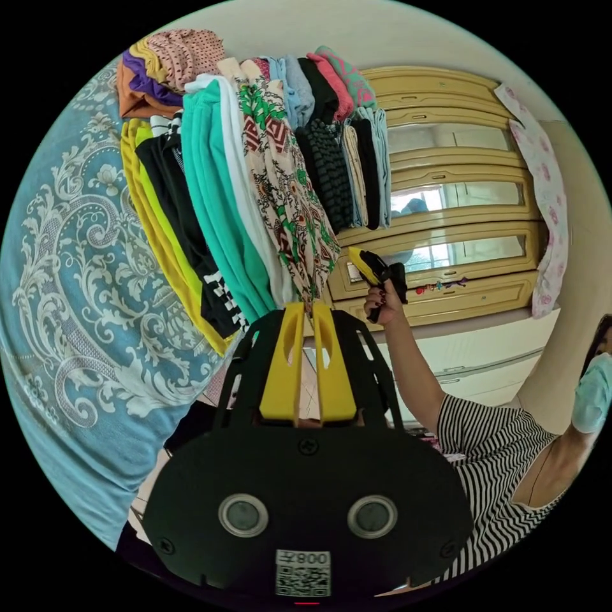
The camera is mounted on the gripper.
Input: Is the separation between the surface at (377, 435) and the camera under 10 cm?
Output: yes
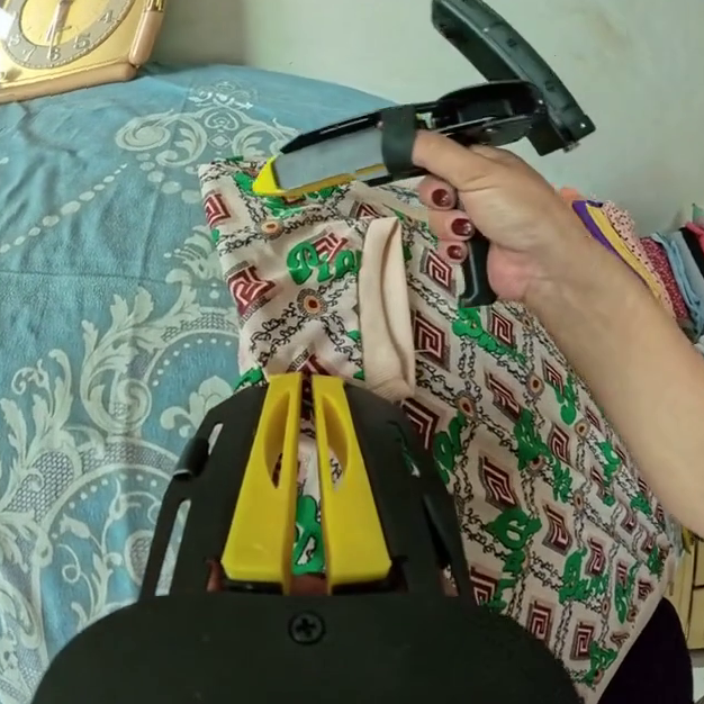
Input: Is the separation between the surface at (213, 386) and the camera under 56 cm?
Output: yes
